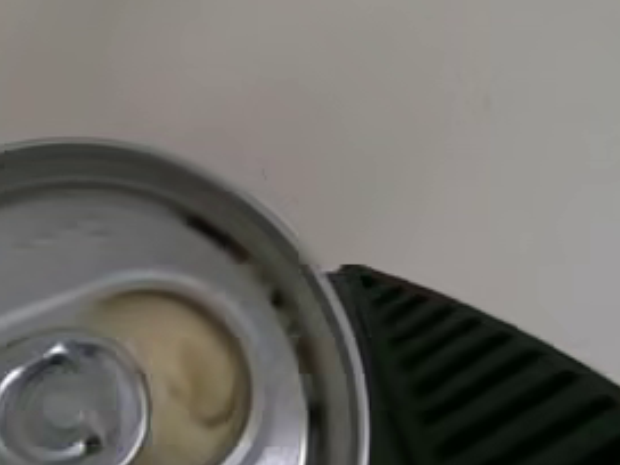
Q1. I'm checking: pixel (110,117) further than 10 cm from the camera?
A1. Yes

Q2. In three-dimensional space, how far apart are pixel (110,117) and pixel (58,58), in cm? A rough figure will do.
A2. 3

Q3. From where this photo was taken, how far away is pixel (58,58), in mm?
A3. 263

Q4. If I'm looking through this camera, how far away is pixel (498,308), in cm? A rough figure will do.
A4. 26

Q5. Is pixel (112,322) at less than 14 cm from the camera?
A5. Yes

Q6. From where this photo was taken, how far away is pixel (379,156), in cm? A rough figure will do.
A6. 27

